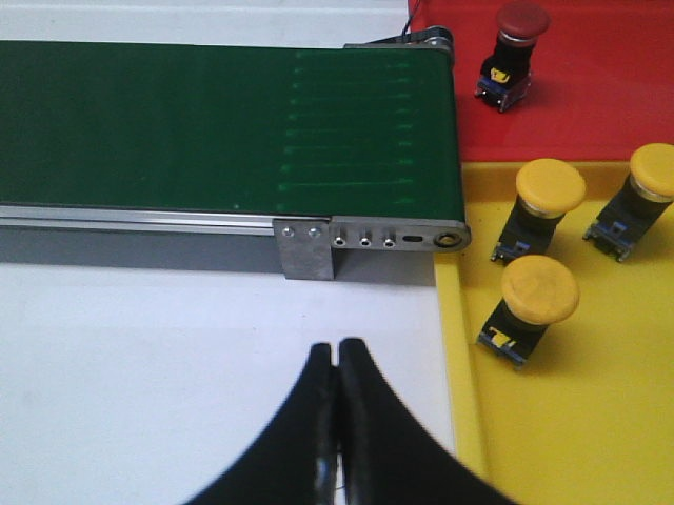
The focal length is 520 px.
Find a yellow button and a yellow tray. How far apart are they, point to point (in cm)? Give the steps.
Yellow button: at (541, 294), depth ~ 26.0 cm
Yellow tray: at (574, 428), depth ~ 29.5 cm
Gap across the image ~ 8.6 cm
Depth gap = 29.5 - 26.0 = 3.5 cm
Straight-line distance = sqrt(gap across the image**2 + depth gap**2) = sqrt(8.6**2 + 3.5**2) = 9.3 cm
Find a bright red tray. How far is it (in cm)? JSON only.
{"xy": [600, 100], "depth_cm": 43.2}
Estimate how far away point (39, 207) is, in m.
0.308
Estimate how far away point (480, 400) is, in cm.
30.7
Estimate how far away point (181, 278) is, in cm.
36.1
